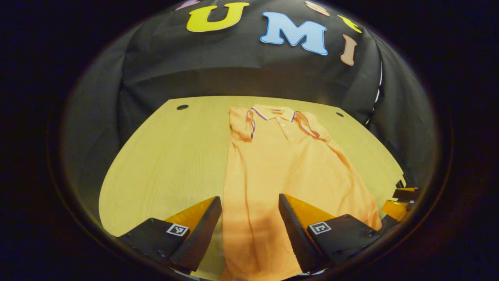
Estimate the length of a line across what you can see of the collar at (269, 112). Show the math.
Actual span ≈ 15.3 cm
Edges: (255, 111), (294, 115)
Span in the image = √((294 - 255)² + (115 - 111)²) = 39 px
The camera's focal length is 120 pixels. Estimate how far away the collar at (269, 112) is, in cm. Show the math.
Distance from the camera = focal length × actual span / span in the image = 120 × 15.3 / 39 = 47.1 cm
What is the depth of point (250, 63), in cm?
49.7
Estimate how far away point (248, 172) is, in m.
0.244
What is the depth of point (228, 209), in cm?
17.9
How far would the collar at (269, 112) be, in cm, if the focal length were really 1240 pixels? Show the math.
Distance from the camera = focal length × actual span / span in the image = 1240 × 15.3 / 39 = 486.5 cm
